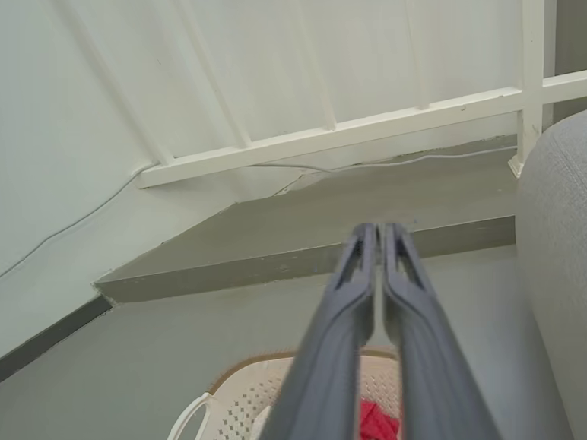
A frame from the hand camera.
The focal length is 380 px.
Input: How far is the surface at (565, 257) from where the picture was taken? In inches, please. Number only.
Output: 11.7
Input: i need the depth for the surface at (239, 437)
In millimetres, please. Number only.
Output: 501
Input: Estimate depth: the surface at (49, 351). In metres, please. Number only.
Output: 0.937
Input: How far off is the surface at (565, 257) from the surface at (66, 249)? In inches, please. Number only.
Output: 36.9
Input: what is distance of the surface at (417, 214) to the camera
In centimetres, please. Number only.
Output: 72.3
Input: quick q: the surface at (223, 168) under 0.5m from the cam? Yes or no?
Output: no
